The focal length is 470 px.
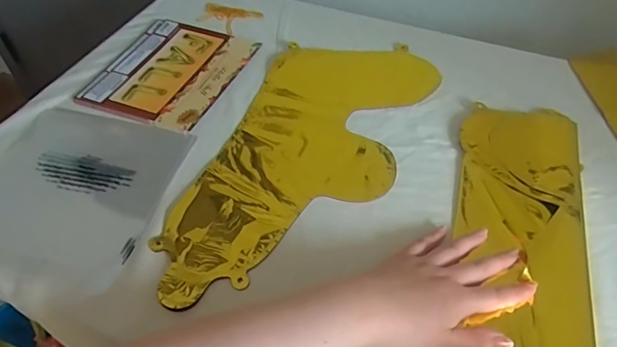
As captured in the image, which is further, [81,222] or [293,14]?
[293,14]

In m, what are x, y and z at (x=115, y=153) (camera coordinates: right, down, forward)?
(-0.222, -0.023, 0.535)

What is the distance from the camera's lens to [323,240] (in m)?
0.46

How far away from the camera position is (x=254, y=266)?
44.0cm

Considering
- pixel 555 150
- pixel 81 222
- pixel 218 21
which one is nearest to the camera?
pixel 81 222

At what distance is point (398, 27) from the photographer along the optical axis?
0.72 metres

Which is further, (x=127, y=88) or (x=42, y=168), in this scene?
(x=127, y=88)

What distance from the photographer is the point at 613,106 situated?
0.58 m

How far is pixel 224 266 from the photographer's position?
17.26 inches

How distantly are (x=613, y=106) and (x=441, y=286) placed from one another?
0.38 metres

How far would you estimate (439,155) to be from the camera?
0.53 m

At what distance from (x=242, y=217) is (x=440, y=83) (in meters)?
0.32

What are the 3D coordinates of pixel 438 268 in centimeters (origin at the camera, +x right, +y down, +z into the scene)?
(11.4, 8.3, 40.9)

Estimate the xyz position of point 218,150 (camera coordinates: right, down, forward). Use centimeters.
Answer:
(-10.5, -2.6, 53.8)

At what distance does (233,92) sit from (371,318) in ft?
1.17

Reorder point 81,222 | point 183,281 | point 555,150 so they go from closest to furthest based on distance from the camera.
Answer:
point 183,281 < point 81,222 < point 555,150

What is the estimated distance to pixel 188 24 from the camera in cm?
71.4

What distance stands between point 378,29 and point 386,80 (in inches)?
5.90

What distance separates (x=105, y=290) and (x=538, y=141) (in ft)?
1.58

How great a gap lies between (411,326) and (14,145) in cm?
48.5

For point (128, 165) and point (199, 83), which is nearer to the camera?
point (128, 165)

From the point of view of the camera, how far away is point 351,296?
1.193 feet

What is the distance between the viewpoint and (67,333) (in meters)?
0.40
